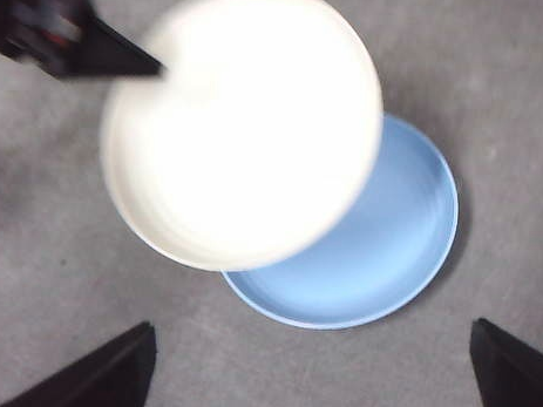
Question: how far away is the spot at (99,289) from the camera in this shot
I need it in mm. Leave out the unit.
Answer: 462

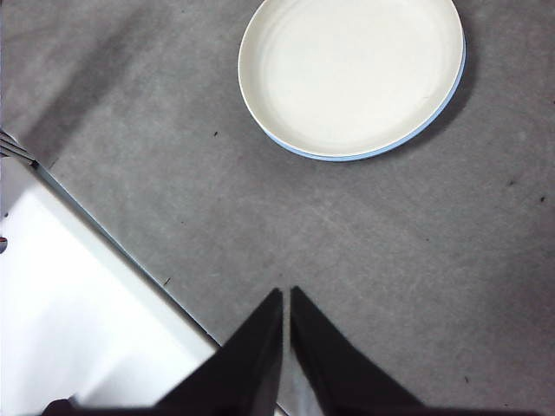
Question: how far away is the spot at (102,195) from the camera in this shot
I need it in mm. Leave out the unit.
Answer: 429

